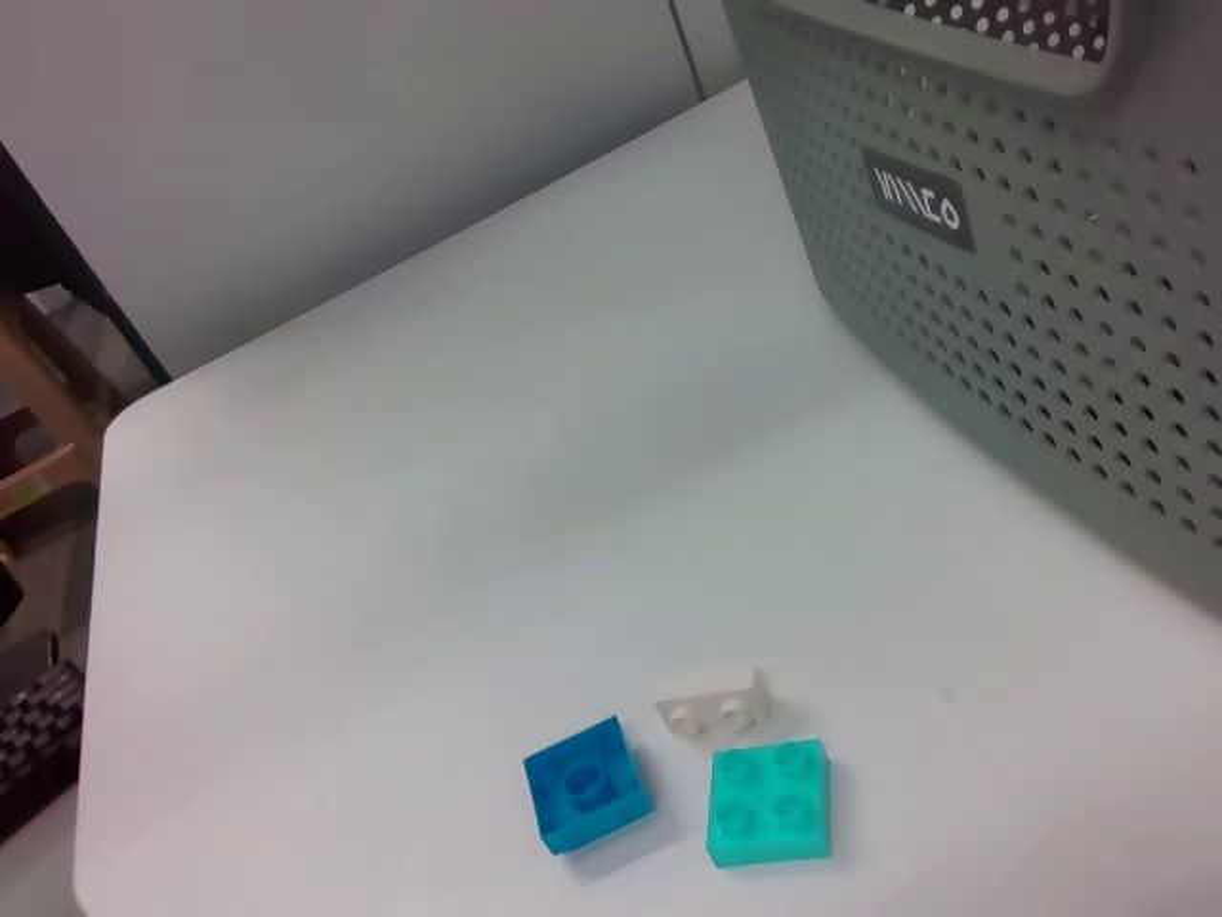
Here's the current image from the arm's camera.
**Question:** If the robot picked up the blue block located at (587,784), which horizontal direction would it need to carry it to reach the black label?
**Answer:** right

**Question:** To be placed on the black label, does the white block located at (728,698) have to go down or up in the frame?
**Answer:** up

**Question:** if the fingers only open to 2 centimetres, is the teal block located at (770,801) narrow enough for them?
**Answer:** nope

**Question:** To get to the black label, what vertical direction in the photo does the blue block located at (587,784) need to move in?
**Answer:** up

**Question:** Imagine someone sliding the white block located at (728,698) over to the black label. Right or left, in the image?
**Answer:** right

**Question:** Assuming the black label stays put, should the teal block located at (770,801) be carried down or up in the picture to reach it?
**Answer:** up

